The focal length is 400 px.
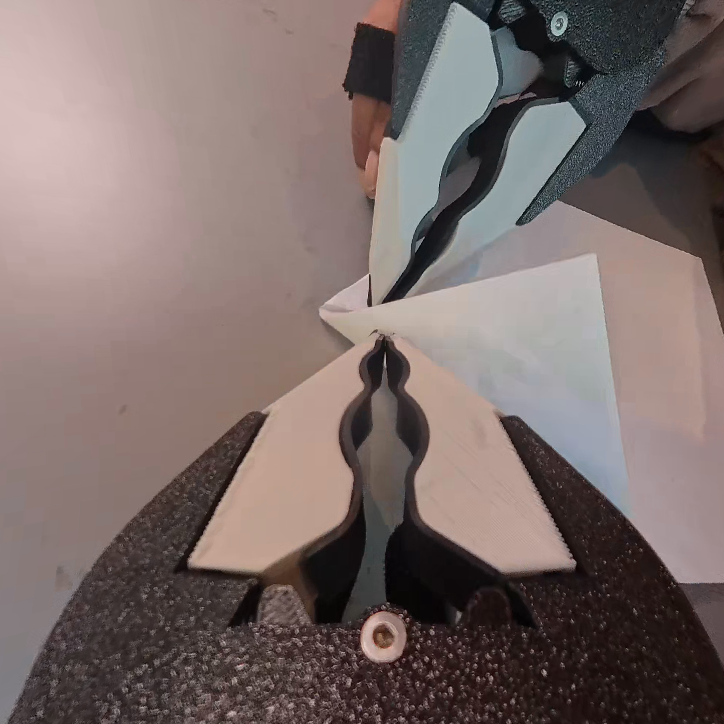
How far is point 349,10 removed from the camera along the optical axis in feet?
0.83

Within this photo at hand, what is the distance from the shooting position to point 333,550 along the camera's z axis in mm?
67

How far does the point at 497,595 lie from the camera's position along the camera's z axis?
57 mm

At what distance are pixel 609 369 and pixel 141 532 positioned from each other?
137mm

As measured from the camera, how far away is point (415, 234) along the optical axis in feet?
0.51

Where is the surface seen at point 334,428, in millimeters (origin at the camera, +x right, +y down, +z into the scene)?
(-6, 16, 92)

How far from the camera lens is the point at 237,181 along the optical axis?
0.604 feet

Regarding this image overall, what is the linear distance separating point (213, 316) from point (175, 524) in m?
0.10

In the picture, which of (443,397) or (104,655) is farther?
(443,397)

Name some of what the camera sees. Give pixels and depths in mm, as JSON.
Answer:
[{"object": "grey table", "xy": [94, 214], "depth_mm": 159}]

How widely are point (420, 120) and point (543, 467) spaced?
0.12 m

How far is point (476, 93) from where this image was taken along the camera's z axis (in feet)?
0.45

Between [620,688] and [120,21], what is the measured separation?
27.7 centimetres

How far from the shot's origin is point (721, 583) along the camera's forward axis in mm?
186

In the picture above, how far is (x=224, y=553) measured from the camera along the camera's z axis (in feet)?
0.22

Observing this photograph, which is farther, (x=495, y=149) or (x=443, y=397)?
(x=495, y=149)

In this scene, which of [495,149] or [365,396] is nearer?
[365,396]

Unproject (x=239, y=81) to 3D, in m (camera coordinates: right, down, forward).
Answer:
(-0.057, -0.133, 0.205)
